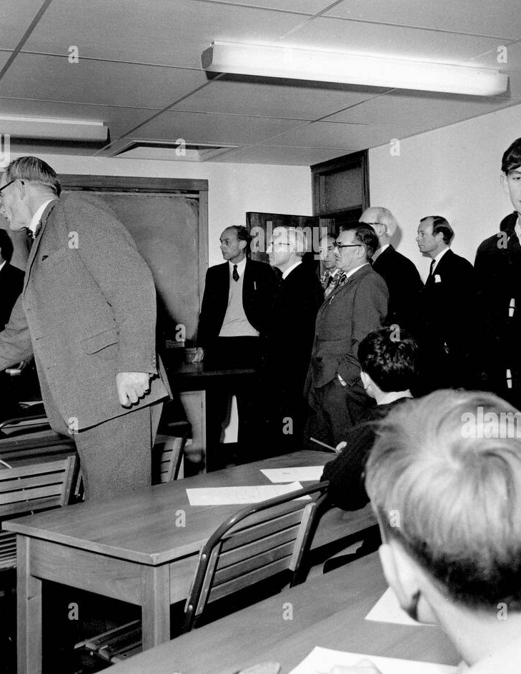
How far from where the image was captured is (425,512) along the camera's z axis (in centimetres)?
87

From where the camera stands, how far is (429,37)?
3.60 m

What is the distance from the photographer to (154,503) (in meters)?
2.08

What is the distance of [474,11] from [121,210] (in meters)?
4.12

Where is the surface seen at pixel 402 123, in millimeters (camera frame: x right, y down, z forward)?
(978, -1471, 5321)

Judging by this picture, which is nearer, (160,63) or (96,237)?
(96,237)

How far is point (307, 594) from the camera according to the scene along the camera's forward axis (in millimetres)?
1485

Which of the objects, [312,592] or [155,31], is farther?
[155,31]

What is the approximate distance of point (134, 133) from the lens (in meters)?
5.74

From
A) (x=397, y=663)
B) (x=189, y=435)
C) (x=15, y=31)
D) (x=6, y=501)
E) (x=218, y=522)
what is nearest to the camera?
(x=397, y=663)

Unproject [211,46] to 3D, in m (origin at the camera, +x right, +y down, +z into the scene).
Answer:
(-0.23, -1.38, 3.67)

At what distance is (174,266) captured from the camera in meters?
6.93

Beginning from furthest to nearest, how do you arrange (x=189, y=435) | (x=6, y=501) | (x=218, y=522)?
(x=189, y=435), (x=6, y=501), (x=218, y=522)

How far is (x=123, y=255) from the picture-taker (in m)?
2.62

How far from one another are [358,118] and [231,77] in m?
1.27

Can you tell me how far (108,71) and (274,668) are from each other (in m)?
3.60

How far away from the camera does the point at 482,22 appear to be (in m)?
3.37

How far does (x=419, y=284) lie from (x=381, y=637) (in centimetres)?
381

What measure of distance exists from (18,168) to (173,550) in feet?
5.30

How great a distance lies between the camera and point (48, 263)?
263 centimetres

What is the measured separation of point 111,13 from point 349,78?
49.8 inches

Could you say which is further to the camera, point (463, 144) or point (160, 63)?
point (463, 144)

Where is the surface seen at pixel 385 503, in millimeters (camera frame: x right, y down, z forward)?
(143, 189, 914)
